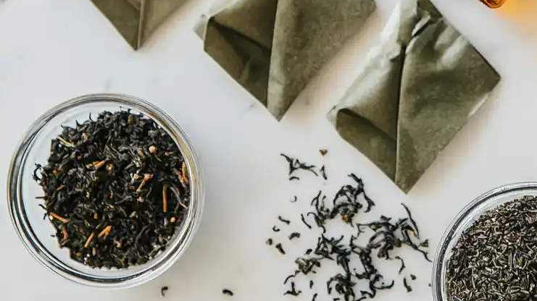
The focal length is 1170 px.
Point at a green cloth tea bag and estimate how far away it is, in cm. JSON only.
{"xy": [412, 92], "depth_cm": 49.3}
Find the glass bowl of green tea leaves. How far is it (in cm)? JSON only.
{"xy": [533, 283], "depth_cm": 45.6}
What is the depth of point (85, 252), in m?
0.478
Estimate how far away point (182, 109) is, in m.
0.503
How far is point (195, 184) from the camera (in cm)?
47.8
